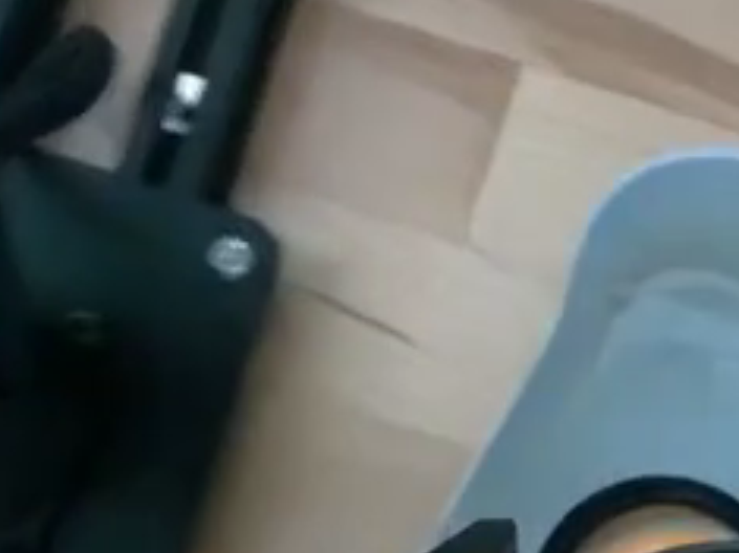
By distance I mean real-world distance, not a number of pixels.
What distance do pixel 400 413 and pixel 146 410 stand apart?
5.9 centimetres

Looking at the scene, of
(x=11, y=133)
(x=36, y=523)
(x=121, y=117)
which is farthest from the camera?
(x=121, y=117)

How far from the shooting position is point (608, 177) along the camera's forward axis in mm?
254

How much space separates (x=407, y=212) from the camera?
267mm

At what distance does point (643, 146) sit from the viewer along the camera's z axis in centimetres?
25.2

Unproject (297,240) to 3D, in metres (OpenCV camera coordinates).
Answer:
(-0.017, -0.009, 0.274)

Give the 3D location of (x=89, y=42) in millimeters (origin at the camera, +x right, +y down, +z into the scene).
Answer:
(-62, -54, 269)

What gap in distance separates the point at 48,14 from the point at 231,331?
9.8 centimetres

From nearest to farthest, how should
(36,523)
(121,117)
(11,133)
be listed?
(36,523), (11,133), (121,117)

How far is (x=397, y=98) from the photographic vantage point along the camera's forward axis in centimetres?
27.1

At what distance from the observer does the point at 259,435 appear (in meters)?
0.270

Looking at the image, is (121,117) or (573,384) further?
(121,117)

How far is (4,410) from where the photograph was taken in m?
0.219

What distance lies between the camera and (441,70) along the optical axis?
26.8 centimetres

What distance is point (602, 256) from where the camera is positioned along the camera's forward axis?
24.5 cm

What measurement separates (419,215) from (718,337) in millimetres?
82

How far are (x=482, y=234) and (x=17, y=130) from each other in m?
0.104

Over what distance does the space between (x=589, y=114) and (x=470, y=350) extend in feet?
0.219

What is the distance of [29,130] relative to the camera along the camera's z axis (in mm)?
248

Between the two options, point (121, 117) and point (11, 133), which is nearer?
point (11, 133)

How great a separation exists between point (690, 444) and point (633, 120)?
0.271ft

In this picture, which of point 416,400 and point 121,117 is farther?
point 121,117

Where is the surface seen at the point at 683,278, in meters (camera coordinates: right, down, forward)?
(0.077, 0.000, 0.245)
